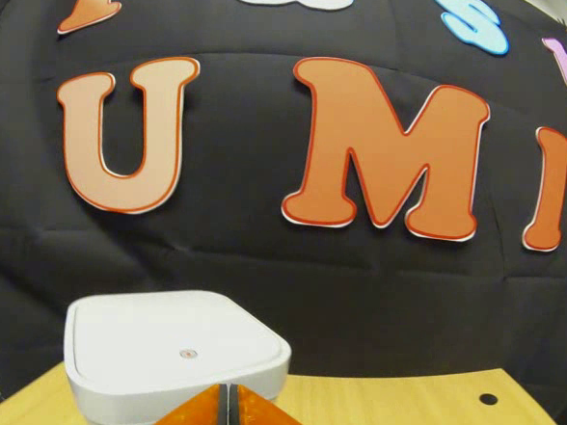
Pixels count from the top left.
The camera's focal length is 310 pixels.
From the lens, the white square plastic garbage bin at (176, 355) is about 240 mm away.
The surface at (97, 29) and the white square plastic garbage bin at (176, 355) are 736 mm apart.
Measured in 3D, the distance from the surface at (167, 285) to the surface at (430, 92) is 637 mm.
The distance from the camera to the surface at (97, 29) is 481 mm.
The depth of the surface at (430, 92) is 468 mm.
